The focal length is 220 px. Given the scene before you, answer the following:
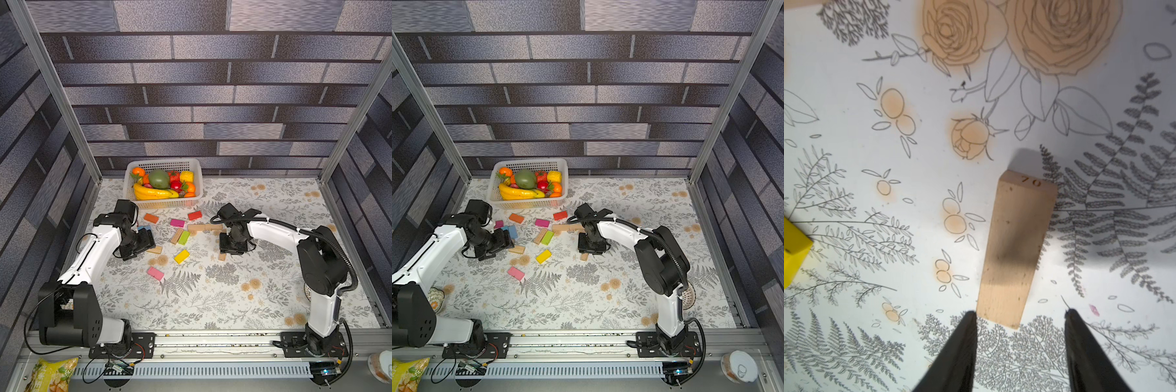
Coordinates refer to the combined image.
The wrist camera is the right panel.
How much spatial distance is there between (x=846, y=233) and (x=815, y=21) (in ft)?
0.343

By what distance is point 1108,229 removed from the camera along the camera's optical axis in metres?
0.094

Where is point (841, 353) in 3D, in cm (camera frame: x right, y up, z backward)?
(-11.7, -12.8, -21.5)

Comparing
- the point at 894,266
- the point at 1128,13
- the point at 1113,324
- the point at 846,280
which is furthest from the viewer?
the point at 846,280

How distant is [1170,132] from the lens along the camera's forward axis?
0.073 meters

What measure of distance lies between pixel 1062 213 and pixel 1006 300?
0.051 m

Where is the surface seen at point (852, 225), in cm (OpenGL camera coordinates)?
(-7.6, -1.7, -15.2)

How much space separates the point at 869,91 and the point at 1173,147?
0.445 ft

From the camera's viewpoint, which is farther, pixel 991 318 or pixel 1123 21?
pixel 991 318

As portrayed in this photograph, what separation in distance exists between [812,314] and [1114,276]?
0.234 meters

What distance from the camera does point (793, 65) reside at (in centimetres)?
12.5

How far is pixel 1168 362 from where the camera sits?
10.7 cm

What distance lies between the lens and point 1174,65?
67 mm

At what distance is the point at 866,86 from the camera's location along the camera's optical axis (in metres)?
0.114

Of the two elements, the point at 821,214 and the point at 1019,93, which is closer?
the point at 1019,93

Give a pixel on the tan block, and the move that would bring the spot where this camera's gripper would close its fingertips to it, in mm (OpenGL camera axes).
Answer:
[1017,247], offset (0, 29, -7)

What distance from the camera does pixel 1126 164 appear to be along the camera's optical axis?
83 mm

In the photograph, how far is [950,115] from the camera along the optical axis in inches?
4.08
